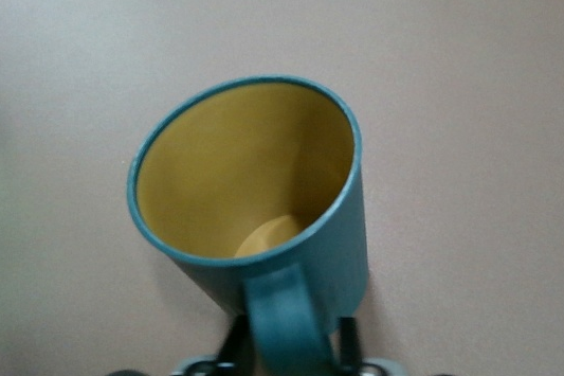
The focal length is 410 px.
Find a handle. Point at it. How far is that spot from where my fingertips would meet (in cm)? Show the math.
Where the fingertips would meet: pixel (295, 354), depth ≈ 16.4 cm
Handle: pixel (292, 343), depth ≈ 11.1 cm
Forward = object depth - fingertip depth = 11.1 - 16.4 = -5.3 cm
Right of the fingertips ≈ 0.3 cm
Down from the fingertips ≈ -2.3 cm
Distance = √(forward² + right² + down²) = √((-5.3)² + 0.3² + (-2.3)²) = 5.8 cm
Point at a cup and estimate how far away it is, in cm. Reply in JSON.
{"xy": [246, 181], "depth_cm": 18.5}
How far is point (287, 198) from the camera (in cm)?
20.3
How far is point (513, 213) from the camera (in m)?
0.219
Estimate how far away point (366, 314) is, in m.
0.199
